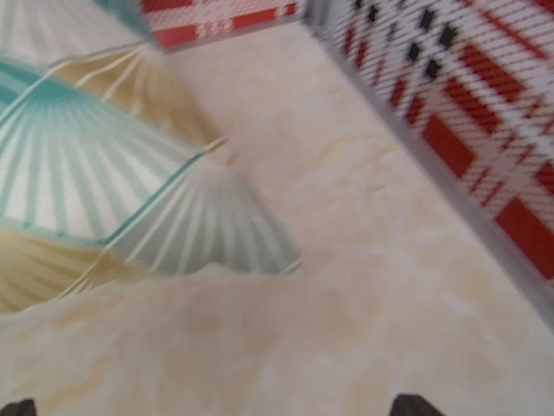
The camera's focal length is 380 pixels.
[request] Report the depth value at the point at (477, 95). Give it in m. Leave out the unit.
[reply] 0.399
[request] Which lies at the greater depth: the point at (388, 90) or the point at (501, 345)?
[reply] point at (388, 90)
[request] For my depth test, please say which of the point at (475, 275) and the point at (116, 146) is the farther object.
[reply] point at (475, 275)
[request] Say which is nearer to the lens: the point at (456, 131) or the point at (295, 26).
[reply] point at (456, 131)
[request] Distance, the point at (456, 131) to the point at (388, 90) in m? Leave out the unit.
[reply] 0.104
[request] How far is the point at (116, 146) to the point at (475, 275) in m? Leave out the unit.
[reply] 0.292
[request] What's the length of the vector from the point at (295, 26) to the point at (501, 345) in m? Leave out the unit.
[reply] 0.419
